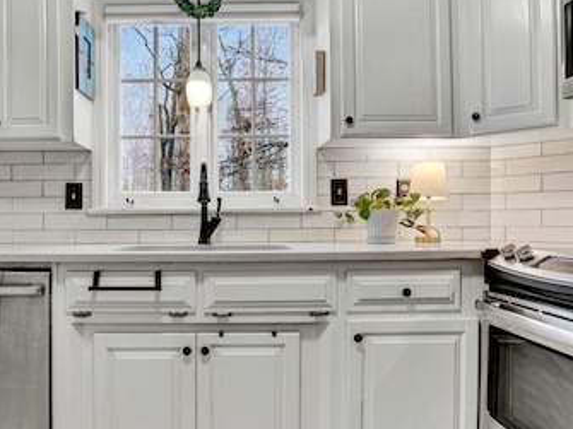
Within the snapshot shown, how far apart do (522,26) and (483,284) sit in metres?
0.97

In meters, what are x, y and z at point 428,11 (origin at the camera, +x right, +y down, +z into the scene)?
(0.56, -0.81, 2.56)

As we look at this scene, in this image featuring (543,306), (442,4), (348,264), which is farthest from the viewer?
(442,4)

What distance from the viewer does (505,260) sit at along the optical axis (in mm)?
2091

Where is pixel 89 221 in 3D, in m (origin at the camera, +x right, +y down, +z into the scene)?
(-0.89, 0.03, 2.68)

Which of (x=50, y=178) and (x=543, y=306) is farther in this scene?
(x=50, y=178)

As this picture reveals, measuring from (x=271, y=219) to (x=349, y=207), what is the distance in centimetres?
36

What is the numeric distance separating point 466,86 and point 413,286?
0.87 metres

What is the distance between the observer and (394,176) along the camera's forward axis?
284 cm

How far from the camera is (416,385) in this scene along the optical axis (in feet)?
7.18

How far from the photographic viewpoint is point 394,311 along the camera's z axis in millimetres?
2195

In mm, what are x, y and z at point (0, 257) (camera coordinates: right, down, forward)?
(-975, 146, 1986)

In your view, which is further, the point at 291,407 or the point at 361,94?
the point at 361,94

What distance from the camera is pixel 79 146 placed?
2.53 m

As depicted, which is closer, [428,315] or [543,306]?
[543,306]

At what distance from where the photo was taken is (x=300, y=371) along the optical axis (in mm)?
2140

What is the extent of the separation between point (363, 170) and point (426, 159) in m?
0.28

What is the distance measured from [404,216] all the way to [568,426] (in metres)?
1.26

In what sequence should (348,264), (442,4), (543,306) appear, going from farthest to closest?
(442,4) > (348,264) > (543,306)

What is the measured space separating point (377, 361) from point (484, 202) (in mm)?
1092

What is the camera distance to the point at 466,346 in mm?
2224

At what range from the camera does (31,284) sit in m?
2.03

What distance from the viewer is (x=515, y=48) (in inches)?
95.0
